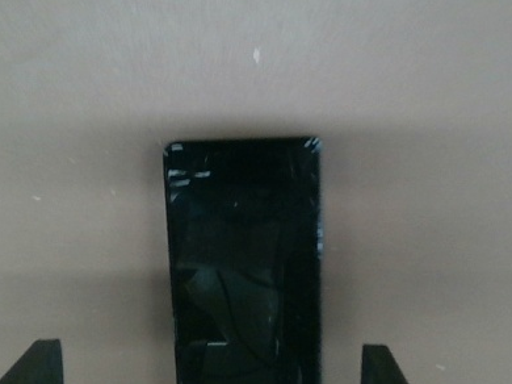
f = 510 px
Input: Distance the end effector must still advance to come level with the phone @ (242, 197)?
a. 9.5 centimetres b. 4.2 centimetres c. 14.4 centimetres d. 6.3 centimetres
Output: d
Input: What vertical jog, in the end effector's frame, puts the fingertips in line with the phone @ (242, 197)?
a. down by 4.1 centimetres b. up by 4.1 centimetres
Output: b
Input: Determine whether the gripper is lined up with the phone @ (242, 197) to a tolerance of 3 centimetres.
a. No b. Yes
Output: a
